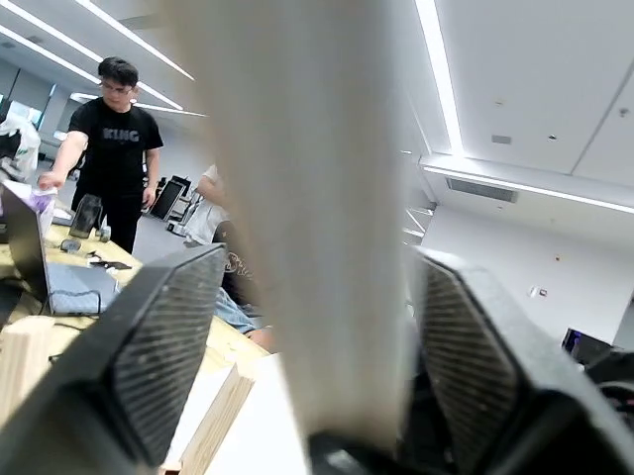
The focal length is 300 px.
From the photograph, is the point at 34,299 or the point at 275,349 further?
the point at 34,299

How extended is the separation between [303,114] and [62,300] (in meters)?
0.939

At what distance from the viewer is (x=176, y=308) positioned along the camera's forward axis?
6.9cm

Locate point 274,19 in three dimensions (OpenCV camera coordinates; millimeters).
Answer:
(-5, -31, 40)

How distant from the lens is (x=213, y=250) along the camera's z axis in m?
0.089

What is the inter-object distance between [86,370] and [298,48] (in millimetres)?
61

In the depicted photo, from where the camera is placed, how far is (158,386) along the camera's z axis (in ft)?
0.206

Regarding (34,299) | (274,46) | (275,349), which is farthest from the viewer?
(34,299)

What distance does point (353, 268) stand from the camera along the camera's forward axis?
0.205 ft

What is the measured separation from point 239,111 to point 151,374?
54 millimetres

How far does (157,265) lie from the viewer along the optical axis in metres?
0.075

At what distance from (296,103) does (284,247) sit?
2.7 cm

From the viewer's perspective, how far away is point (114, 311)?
6.1 cm

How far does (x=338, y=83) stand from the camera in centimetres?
4.6

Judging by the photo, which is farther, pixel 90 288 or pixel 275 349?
pixel 90 288

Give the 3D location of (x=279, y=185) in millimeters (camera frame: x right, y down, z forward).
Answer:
(-7, -11, 55)

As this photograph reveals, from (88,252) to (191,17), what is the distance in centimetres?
141.7

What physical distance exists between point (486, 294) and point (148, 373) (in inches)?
2.82

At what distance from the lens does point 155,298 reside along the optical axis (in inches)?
2.49

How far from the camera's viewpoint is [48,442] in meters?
0.044

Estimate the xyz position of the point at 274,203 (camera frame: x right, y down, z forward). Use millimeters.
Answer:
(-8, -8, 56)

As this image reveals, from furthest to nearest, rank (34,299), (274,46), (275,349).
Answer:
(34,299) → (275,349) → (274,46)

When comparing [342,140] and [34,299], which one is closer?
[342,140]
